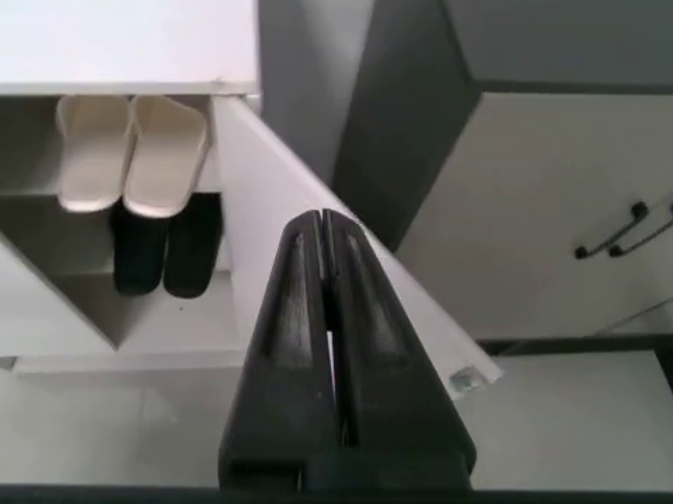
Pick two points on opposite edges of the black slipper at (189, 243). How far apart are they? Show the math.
Real span ≈ 8.3 cm
Opposite edges: (169, 241), (218, 248)
Span in pixels = √((218 - 169)² + (248 - 241)²) = 49 px
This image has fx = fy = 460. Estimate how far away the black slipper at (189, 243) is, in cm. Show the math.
Depth = focal length · real span / span in pixels = 460 · 8.3 / 49 = 77.9 cm
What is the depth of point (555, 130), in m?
0.41
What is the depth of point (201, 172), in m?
0.59
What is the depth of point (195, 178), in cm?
57.8
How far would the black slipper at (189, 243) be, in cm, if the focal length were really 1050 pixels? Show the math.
Depth = focal length · real span / span in pixels = 1050 · 8.3 / 49 = 177.9 cm
